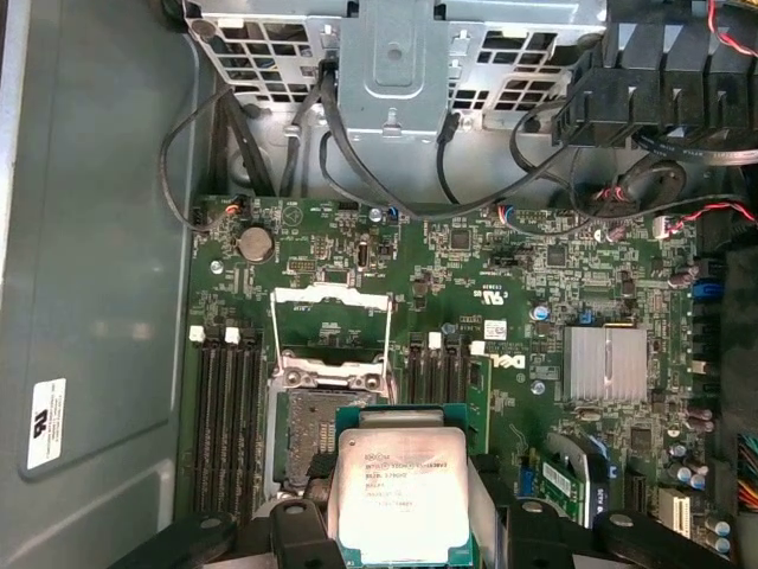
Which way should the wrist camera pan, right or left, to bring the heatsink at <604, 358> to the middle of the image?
Right.
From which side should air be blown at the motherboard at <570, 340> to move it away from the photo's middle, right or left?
Left.
